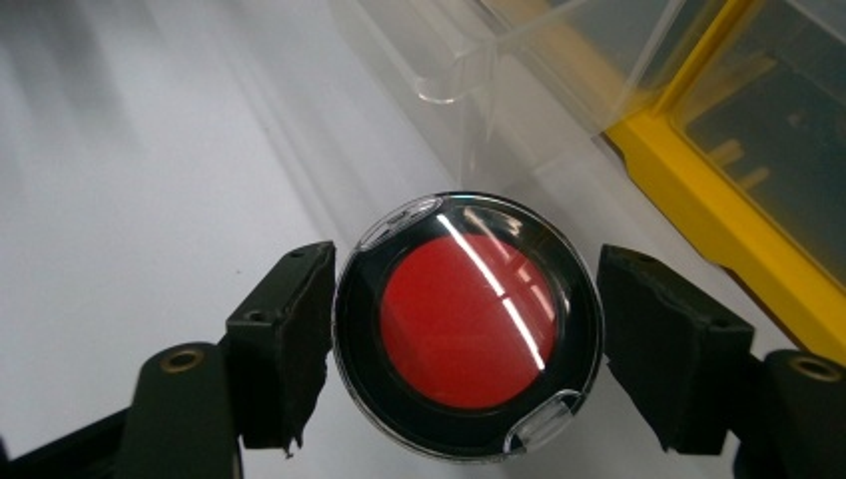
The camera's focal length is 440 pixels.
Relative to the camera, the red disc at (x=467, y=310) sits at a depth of 3.3 inches.
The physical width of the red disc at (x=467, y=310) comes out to 1.3 inches.
